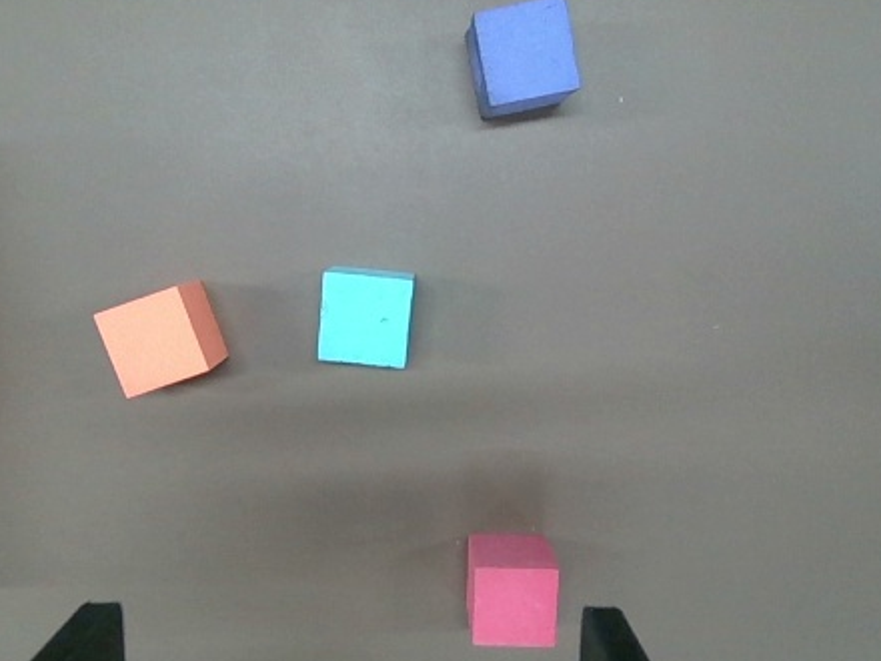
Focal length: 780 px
### On which side of the resting block at pixel 511,587, right or left as the camera sees it, should a brace go so it doesn't tip when the gripper pulls it sideways? Format: JSON
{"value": "left"}

### As the wrist camera sees it, which direction, right or left, brings the gripper toward contact with the resting block at pixel 511,587? Format: JSON
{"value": "right"}

